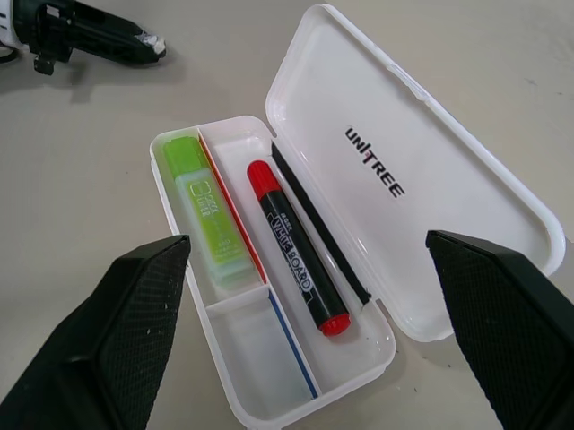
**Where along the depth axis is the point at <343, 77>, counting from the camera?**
I'd say 0.22 m.

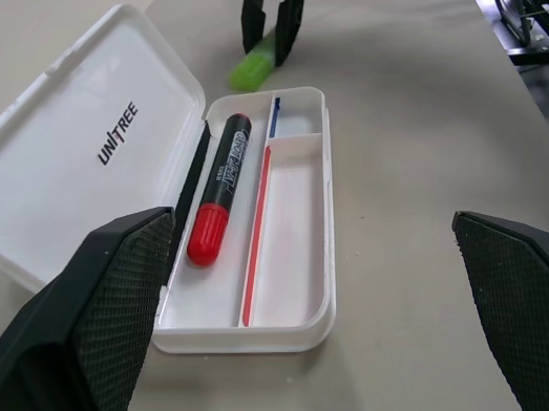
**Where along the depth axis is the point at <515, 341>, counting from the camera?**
I'd say 0.07 m.

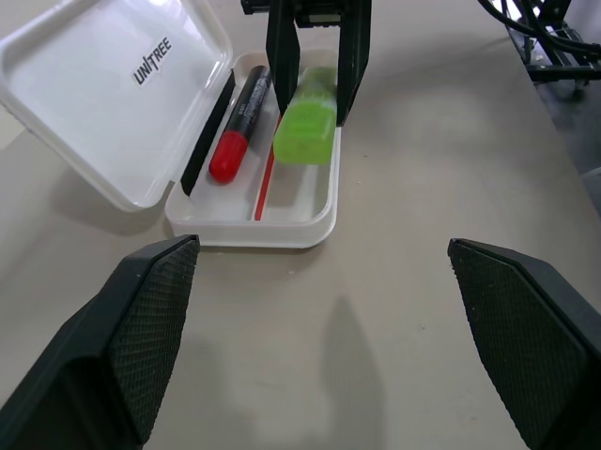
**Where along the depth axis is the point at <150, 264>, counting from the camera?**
I'd say 0.07 m.

